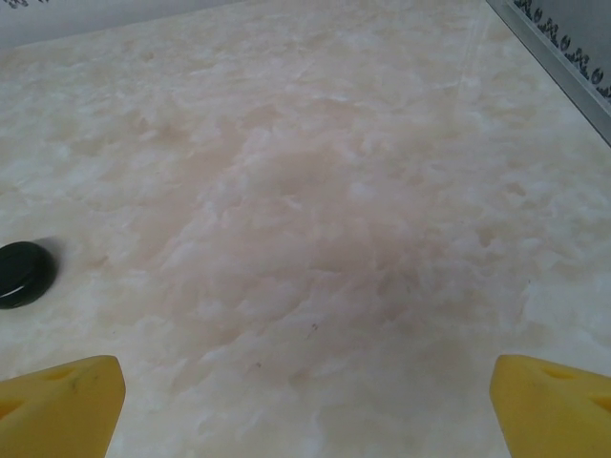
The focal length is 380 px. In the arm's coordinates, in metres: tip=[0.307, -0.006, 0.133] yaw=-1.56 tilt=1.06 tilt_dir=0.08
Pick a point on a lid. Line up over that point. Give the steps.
Lid: at (29, 269)
Where the gripper would land: (337, 435)
Offset right in the picture ≈ -0.198 m
Offset up in the picture ≈ 0.098 m
Picture right, in the arm's axes = (cos(yaw), sin(yaw)) = (cos(-1.56), sin(-1.56)) = (0.011, -1.000)
Picture up, in the arm's axes = (-sin(yaw), cos(yaw)) = (1.000, 0.011)
Move = offset right * picture right + offset up * picture up = -0.198 * (0.011, -1.000) + 0.098 * (1.000, 0.011) = (0.096, 0.199) m
New position = tip + move = (0.307, -0.006) + (0.096, 0.199) = (0.403, 0.193) m
Distance to move = sqrt(0.096^2 + 0.199^2) = 0.221 m
Lined up before the move (within 0.02 m)? 0.221 >= 0.02, so no
